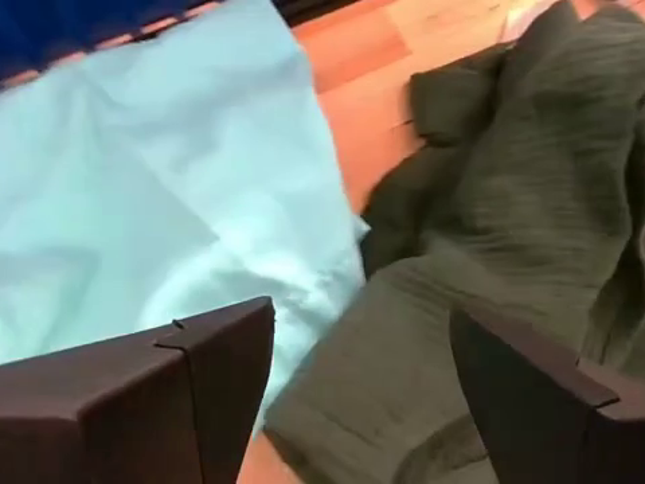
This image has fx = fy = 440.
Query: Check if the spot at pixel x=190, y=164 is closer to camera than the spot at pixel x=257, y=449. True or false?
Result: True
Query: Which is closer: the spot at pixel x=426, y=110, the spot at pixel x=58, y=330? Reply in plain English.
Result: The spot at pixel x=58, y=330 is the nearer one.
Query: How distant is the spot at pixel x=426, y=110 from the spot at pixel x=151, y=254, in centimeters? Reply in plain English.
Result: Somewhere around 19.8 cm.
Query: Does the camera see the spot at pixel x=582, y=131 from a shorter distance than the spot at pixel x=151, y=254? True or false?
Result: False
